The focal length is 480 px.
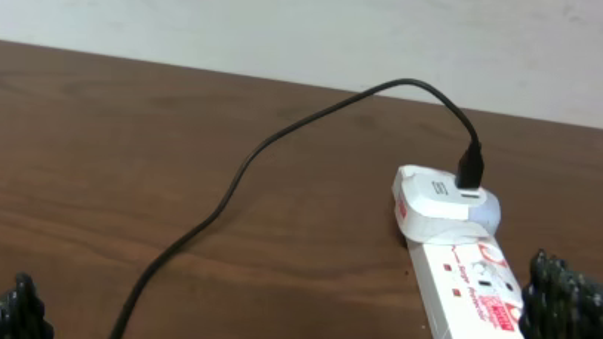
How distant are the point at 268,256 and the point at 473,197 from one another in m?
0.150

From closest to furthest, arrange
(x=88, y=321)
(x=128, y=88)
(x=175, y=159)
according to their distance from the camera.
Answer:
(x=88, y=321)
(x=175, y=159)
(x=128, y=88)

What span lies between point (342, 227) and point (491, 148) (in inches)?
9.75

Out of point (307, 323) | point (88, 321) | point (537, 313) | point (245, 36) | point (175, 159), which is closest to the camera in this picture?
point (537, 313)

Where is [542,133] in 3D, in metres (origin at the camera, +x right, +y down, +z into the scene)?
(0.293, -0.044, 0.600)

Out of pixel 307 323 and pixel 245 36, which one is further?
pixel 245 36

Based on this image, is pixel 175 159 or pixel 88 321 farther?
pixel 175 159

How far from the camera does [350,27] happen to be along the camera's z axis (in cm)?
58.1

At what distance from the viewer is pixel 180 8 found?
1.865 feet

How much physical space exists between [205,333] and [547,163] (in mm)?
421

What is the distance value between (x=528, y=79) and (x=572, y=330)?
60.1cm

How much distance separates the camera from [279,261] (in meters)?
0.346

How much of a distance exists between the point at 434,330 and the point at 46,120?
39.1 centimetres

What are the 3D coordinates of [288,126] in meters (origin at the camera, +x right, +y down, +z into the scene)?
(-0.015, -0.047, 0.519)

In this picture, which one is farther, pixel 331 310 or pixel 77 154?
pixel 77 154

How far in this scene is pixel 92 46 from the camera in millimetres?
596

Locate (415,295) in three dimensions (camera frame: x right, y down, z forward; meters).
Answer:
(0.078, 0.086, 0.340)

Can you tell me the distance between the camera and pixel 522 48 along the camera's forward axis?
0.591m

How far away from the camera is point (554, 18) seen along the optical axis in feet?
1.877

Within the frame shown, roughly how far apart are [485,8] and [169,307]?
19.11 inches

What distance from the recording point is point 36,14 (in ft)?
1.880

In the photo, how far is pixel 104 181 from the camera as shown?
1.282 feet

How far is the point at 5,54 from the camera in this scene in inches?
22.09
